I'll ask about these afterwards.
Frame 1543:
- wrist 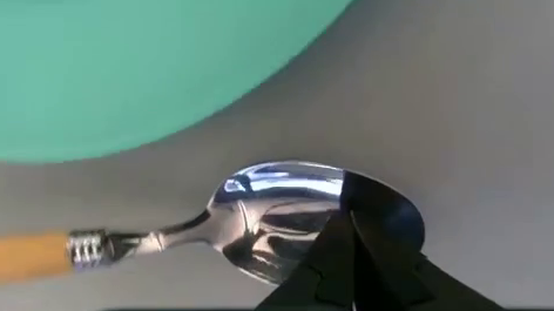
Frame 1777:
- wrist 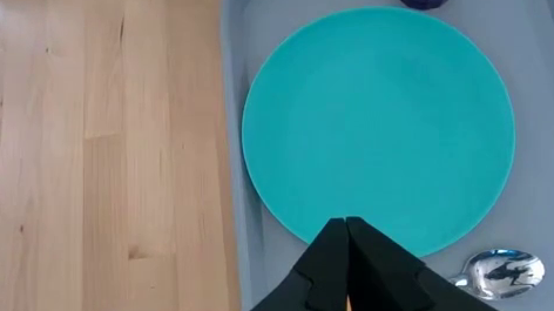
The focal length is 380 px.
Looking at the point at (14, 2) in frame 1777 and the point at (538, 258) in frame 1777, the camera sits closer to the point at (538, 258) in frame 1777.
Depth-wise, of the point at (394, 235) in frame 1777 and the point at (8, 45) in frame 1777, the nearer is the point at (394, 235) in frame 1777.
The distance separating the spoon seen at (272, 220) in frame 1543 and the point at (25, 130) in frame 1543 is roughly 0.08 meters.
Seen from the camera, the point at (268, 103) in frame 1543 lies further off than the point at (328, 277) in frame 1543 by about 0.04 meters.
